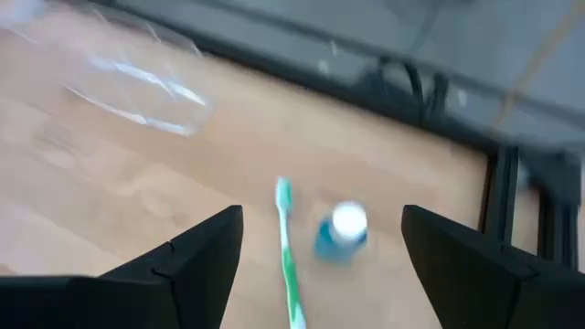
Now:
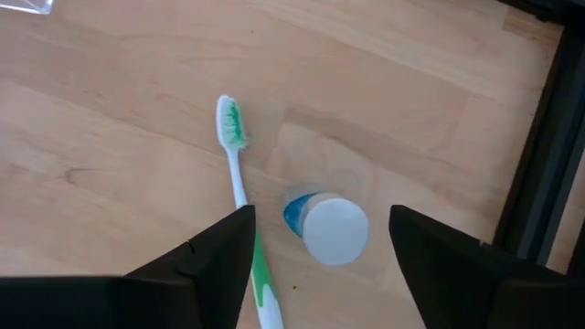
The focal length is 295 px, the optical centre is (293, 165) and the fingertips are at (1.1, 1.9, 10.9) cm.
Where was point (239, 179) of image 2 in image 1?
[285, 228]
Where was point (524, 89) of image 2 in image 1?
[472, 191]
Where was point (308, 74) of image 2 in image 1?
[332, 172]
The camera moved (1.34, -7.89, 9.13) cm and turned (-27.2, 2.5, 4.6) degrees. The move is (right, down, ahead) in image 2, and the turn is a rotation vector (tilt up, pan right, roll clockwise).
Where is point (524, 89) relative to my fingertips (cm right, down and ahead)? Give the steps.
Match in image 1: (472, 191)
Lens distortion: small
With the camera's turn undone = (472, 191) rotated by (27.2, -2.5, -4.6) degrees = (465, 31)
Shift in x = 465 − 524 = -59 px
Pixels from centre = 465 − 293 = 172 px
Depth = (focal length × move right − pixels from centre × move ahead) ÷ shift = (295 × 1.34 − 172 × 9.13) ÷ (-59) = (395.3 − 1570.36) ÷ (-59) = -1175.06 ÷ (-59) = 19.9 cm
Right of the camera ≈ 15.8 cm
Down from the camera ≈ -5.3 cm
Offset = (right, down, depth) − fingertips = (15.8, -5.3, 19.9) − (1.1, 1.9, 10.9) = (14.7, -7.2, 9.0) cm
Between the fingers? no
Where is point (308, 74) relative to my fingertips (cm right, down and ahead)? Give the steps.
Match in image 1: (332, 172)
Lens distortion: small
With the camera's turn undone = (332, 172) rotated by (27.2, -2.5, -4.6) degrees = (317, 19)
Shift in y = 19 − 74 = -55 px
Pixels from centre = 19 − 165 = -146 px
Depth = (focal length × move down − pixels from centre × move ahead) ÷ shift = (295 × (-7.89) − (-146) × 9.13) ÷ (-55) = (-2327.55 − (-1332.98)) ÷ (-55) = -994.57 ÷ (-55) = 18.1 cm
Right of the camera = (x − centre x) × depth ÷ focal length = (308 − 293) × 18.1 ÷ 295 = 0.9 cm
Down from the camera = (y − centre y) × depth ÷ focal length = (74 − 165) × 18.1 ÷ 295 = -5.6 cm
Offset = (right, down, depth) − fingertips = (0.9, -5.6, 18.1) − (1.1, 1.9, 10.9) = (-0.2, -7.5, 7.2) cm
Between the fingers? no
